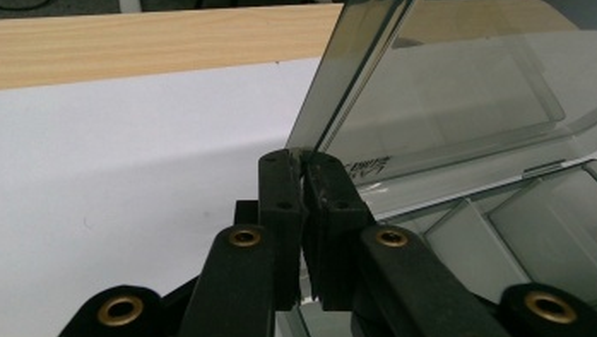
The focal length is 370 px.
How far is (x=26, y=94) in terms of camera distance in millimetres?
209

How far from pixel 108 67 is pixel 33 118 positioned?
0.260ft

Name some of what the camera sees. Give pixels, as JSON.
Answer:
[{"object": "lid", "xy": [440, 88]}]

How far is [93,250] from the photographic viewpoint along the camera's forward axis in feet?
0.545

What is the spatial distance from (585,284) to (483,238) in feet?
0.190

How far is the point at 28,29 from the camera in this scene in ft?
0.881

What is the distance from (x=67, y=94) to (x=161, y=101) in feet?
0.181

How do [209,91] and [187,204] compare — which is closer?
[187,204]

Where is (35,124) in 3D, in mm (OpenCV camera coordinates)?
(-148, -25, 199)

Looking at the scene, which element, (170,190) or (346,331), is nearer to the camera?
(346,331)

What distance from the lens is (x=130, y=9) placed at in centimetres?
123.7

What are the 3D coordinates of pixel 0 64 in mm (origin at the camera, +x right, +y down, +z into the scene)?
(-206, -72, 244)

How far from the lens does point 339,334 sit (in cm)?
16.9

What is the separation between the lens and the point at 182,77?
245 millimetres

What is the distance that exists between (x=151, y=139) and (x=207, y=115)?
3.8 centimetres

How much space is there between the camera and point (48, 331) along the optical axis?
0.470 feet

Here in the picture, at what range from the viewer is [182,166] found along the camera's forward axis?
20.4 centimetres

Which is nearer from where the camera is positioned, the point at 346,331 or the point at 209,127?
the point at 346,331
